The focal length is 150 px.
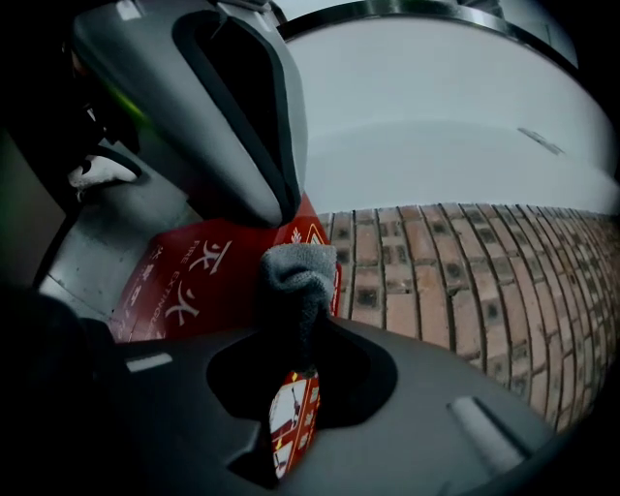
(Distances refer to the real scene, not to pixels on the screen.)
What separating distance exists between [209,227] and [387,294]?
0.316 metres

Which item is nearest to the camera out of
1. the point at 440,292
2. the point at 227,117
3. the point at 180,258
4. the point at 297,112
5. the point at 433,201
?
the point at 227,117

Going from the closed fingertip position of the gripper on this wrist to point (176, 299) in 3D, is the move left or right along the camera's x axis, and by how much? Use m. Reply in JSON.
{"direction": "left", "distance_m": 0.133}

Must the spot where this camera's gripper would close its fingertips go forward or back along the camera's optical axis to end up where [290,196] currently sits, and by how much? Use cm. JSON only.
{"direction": "back", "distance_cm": 5.1}

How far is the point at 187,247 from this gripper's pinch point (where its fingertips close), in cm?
19.7

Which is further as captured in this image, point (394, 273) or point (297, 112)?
point (394, 273)

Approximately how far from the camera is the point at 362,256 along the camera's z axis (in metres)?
0.303

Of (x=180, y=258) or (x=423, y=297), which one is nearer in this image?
(x=180, y=258)

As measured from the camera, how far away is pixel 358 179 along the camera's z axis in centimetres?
34.1

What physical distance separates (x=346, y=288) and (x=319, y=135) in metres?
0.369

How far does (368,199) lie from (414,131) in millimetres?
206

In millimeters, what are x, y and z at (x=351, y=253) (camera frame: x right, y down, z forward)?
(98, 23, 319)

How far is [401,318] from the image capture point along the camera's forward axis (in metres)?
0.204

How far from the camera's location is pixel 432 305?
7.60 inches

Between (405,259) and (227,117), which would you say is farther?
(405,259)

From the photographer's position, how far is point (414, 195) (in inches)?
12.58

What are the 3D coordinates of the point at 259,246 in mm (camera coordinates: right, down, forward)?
(-42, 3, 124)

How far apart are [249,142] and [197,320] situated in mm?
133

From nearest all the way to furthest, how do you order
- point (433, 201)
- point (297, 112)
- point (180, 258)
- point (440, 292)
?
point (297, 112), point (180, 258), point (440, 292), point (433, 201)

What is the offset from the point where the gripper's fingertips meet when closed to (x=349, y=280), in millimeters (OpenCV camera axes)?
(91, 22, 175)

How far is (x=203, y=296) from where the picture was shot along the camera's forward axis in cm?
11.0

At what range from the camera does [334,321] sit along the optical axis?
0.094 m

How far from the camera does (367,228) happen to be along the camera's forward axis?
0.345m

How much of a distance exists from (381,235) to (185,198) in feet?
2.369

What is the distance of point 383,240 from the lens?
0.307m

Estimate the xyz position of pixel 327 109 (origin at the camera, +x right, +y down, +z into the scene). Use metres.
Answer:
(0.060, -0.383, 0.334)

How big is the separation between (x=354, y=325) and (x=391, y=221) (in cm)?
32.5
